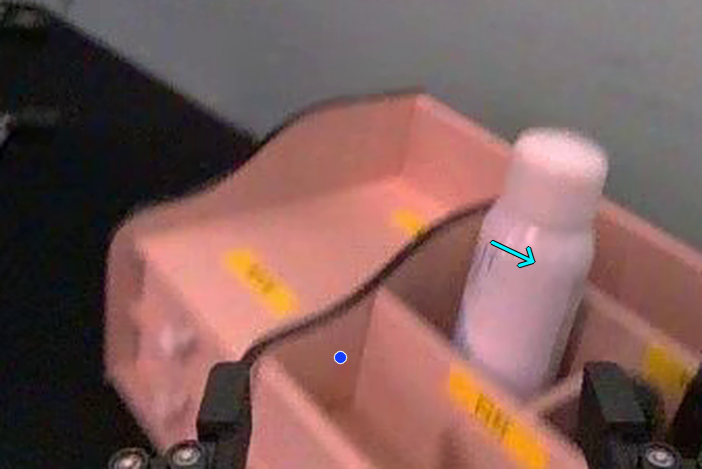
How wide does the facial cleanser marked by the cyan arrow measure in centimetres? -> About 4.2 cm.
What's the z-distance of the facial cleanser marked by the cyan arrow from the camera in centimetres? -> About 29.7 cm.
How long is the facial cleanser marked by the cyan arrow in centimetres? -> About 10.0 cm.
